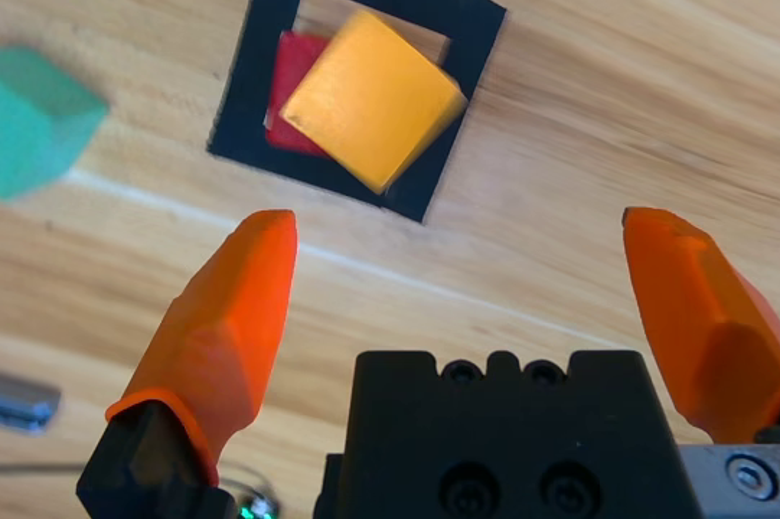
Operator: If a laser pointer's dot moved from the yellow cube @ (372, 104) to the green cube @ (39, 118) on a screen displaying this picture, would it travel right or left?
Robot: left
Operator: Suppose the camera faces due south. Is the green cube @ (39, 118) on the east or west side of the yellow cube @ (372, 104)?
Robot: east
